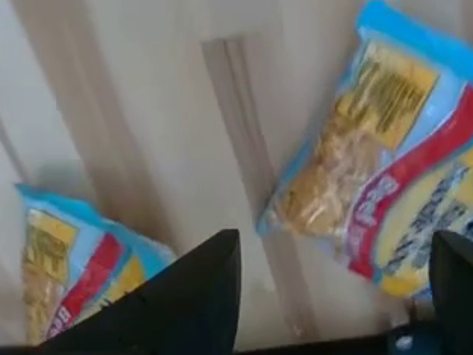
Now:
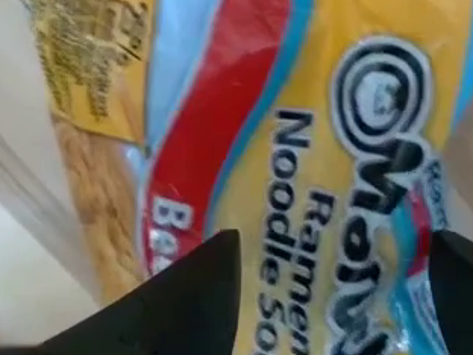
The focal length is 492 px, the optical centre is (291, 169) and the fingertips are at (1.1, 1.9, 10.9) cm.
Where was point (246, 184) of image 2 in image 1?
[424, 186]
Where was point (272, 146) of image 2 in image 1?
[444, 175]
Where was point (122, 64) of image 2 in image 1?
[402, 113]
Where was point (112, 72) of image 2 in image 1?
[397, 114]
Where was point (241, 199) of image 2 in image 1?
[419, 191]
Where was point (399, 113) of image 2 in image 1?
out of view
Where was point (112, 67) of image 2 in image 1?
[398, 112]
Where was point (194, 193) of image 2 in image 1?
[403, 180]
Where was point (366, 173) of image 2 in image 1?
out of view
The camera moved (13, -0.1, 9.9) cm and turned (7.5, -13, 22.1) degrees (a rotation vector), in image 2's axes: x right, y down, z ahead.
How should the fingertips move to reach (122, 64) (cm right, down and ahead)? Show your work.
Same point in image 1: (402, 113)
Lens distortion: small
Corrected for the turn = (402, 113) rotated by (-7.5, 13, -22.1) degrees = (503, 112)
Shift in x = 503 - 122 = 381 px
Pixels from centre = 503 - 291 = 212 px
Depth = (focal length · move right - pixels from centre · move ahead) / shift = (492 · 13 - 212 · 9.9) / 381 = (6396 - 2098.8) / 381 = 4297.2 / 381 = 11.3 cm
Right of the camera = (x - centre x) · depth / focal length = (122 - 291) · 11.3 / 492 = -3.9 cm
Down from the camera = (y - centre y) · depth / focal length = (64 - 169) · 11.3 / 492 = -2.4 cm
Offset = (right, down, depth) - fingertips = (-3.9, -2.4, 11.3) - (1.1, 1.9, 10.9) = (-5.0, -4.3, 0.4) cm
Between the fingers? no
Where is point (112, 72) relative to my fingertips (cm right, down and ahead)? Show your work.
Same point in image 1: (397, 114)
Lens distortion: small
Corrected for the turn = (397, 114) rotated by (-7.5, 13, -22.1) degrees = (498, 115)
Shift in x = 498 - 112 = 386 px
Pixels from centre = 498 - 291 = 207 px
Depth = (focal length · move right - pixels from centre · move ahead) / shift = (492 · 13 - 207 · 9.9) / 386 = (6396 - 2049.3) / 386 = 4346.7 / 386 = 11.3 cm
Right of the camera = (x - centre x) · depth / focal length = (112 - 291) · 11.3 / 492 = -4.1 cm
Down from the camera = (y - centre y) · depth / focal length = (72 - 169) · 11.3 / 492 = -2.2 cm
Offset = (right, down, depth) - fingertips = (-4.1, -2.2, 11.3) - (1.1, 1.9, 10.9) = (-5.2, -4.1, 0.4) cm
Between the fingers? no
